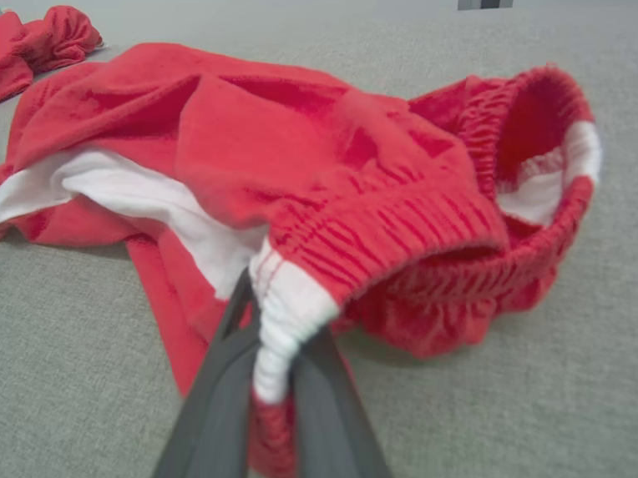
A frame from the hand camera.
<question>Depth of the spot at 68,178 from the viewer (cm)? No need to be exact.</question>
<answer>18 centimetres</answer>
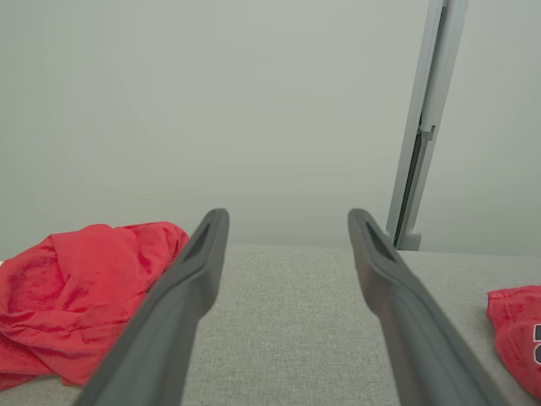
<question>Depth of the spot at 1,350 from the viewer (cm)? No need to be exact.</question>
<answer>25 centimetres</answer>
